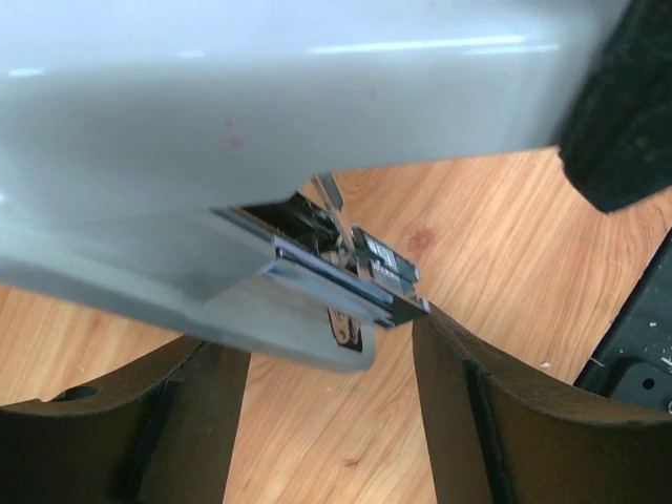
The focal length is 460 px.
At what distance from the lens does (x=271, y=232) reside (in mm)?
74

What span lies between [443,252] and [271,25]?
208 millimetres

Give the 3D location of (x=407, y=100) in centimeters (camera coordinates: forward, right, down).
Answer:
(4.8, 0.8, -1.6)

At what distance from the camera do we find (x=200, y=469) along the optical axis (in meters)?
0.091

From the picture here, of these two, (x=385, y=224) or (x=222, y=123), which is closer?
(x=222, y=123)

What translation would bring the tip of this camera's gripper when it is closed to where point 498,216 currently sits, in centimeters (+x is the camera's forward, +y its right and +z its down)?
(9.0, 8.7, -3.7)

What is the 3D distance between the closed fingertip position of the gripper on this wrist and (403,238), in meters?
0.101

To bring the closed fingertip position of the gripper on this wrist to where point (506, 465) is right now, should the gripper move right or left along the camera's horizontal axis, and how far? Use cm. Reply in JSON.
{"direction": "right", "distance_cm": 2.8}

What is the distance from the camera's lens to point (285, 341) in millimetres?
95

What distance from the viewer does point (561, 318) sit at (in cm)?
24.6

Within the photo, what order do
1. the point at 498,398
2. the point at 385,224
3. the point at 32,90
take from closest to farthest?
the point at 32,90 < the point at 498,398 < the point at 385,224

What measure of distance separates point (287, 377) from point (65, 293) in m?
0.196

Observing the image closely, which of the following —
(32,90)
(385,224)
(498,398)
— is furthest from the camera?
(385,224)

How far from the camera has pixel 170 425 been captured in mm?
74

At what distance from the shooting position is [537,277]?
0.243m

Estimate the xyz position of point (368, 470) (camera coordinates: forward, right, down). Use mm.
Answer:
(257, 18, 125)

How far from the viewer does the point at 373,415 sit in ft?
0.830

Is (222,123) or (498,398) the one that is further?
(498,398)

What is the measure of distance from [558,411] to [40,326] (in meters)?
0.265

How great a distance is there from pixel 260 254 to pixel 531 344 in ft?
0.714

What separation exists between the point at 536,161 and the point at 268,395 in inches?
7.50

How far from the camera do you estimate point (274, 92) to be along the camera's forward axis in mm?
45

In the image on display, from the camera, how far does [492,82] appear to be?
0.048 meters

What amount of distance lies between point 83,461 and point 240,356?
8.1 centimetres

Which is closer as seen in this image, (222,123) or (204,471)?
(222,123)

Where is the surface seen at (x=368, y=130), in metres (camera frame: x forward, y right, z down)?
(0.050, 0.003, -0.013)

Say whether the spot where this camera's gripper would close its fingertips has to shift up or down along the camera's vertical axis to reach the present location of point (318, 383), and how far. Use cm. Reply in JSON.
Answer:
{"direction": "down", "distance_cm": 5.4}
